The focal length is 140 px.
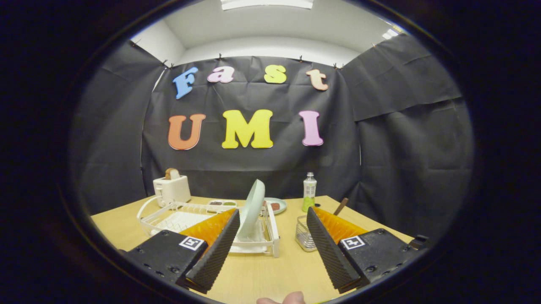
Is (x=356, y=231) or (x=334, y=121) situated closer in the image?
(x=356, y=231)

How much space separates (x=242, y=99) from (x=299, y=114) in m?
0.424

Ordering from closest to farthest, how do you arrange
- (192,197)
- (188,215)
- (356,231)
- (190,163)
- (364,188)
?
(356,231), (188,215), (192,197), (190,163), (364,188)

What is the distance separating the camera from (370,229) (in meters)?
0.295

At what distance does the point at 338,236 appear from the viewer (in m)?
0.076

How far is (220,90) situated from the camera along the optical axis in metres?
0.846

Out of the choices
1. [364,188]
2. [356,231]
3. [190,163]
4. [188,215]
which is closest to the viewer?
[356,231]

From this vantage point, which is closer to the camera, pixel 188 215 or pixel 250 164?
pixel 188 215

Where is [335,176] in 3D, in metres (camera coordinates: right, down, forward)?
(0.446, 0.178, 0.916)

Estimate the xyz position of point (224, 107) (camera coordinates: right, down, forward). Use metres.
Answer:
(-0.349, -0.380, 0.849)

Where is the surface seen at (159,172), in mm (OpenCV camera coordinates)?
(-841, 150, 717)

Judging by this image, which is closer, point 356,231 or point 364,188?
point 356,231

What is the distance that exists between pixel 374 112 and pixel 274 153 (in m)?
0.831

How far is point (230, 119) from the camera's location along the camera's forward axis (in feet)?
2.811

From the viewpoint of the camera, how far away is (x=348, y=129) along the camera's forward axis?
3.101 ft

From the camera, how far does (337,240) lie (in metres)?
0.072

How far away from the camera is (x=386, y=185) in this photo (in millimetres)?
663

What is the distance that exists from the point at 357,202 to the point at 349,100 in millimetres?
999

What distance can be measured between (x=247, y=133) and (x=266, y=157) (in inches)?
8.57

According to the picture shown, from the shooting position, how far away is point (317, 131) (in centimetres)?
92.9

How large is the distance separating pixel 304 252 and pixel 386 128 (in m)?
0.951

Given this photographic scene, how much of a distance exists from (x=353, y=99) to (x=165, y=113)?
5.095ft

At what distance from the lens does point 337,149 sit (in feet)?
3.067
